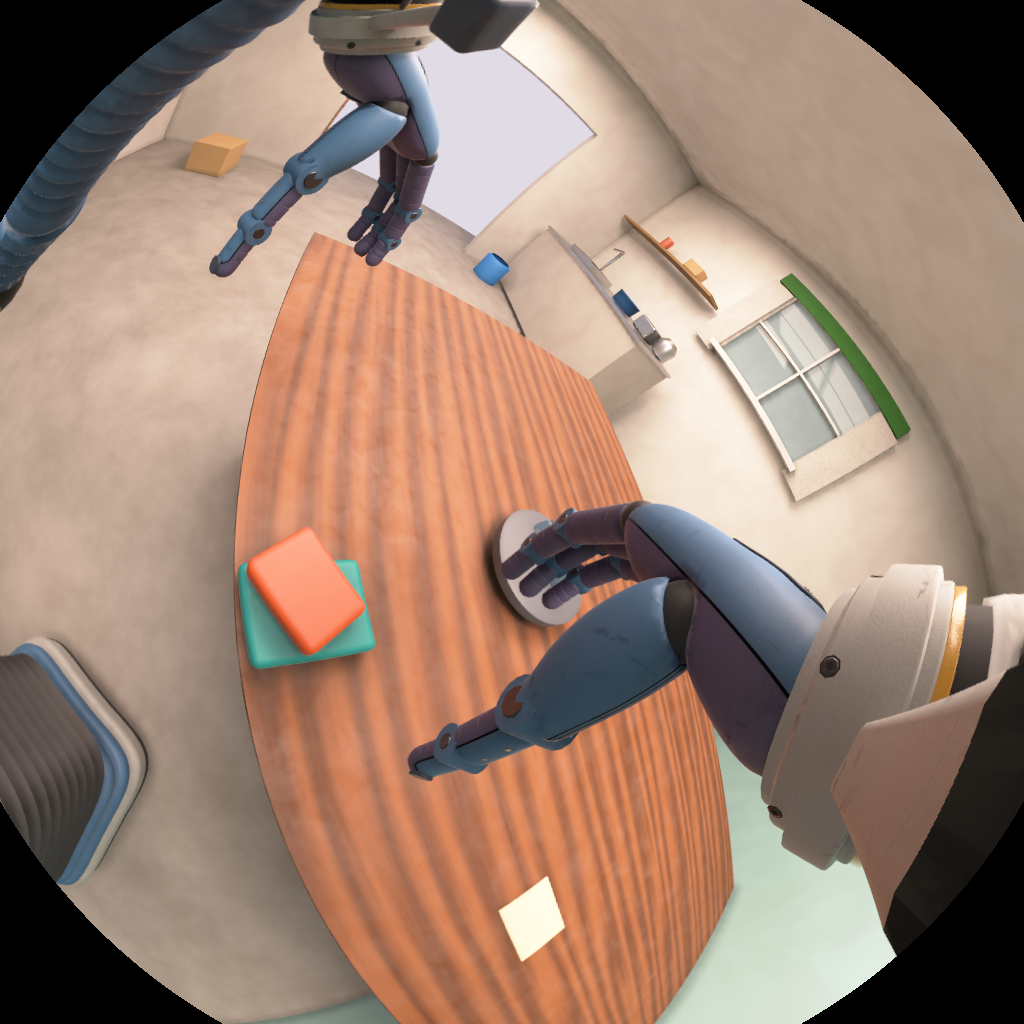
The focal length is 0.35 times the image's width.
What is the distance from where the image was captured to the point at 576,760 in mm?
424

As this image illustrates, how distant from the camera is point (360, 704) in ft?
0.916

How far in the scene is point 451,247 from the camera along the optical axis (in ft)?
10.167

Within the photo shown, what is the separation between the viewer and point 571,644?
0.089m

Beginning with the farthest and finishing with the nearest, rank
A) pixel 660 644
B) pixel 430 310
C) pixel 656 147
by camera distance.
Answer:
pixel 656 147, pixel 430 310, pixel 660 644

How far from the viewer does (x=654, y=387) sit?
300.7cm

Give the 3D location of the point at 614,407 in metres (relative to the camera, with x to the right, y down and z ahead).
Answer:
(0.906, -0.924, 2.953)

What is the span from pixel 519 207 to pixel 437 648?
4.193 m

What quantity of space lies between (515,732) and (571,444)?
813 mm

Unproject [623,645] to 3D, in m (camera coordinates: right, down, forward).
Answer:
(0.027, 0.032, 0.079)

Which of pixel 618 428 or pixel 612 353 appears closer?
pixel 612 353

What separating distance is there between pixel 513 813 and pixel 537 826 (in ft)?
0.165

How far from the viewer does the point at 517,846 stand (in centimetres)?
29.4

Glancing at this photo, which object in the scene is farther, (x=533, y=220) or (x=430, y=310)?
(x=533, y=220)

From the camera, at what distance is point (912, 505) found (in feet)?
4.473

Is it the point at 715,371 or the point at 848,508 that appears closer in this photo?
the point at 848,508

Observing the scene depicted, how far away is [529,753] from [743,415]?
9.777 feet

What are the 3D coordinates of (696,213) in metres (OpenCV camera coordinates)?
(2.085, -3.373, 2.604)

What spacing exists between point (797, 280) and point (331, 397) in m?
3.661

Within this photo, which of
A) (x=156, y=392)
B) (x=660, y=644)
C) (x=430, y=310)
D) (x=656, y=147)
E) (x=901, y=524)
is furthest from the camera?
(x=656, y=147)

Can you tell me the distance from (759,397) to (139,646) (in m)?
3.674

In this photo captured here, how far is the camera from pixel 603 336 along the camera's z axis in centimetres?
245.3

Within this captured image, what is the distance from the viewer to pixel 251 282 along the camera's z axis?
1147 mm
